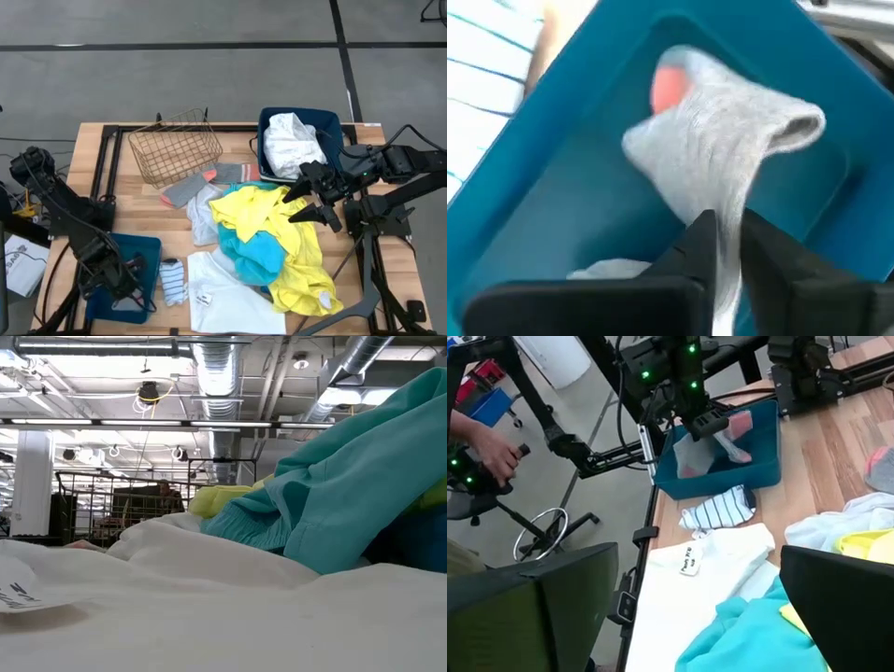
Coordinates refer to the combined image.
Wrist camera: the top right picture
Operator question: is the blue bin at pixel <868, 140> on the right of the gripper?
yes
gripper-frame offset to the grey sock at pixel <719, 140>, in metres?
left 0.00 m, then up 0.03 m, then forward 0.01 m
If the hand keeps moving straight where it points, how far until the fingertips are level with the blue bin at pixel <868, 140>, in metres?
0.09 m
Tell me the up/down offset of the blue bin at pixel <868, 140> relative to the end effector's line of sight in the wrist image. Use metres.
up 0.01 m
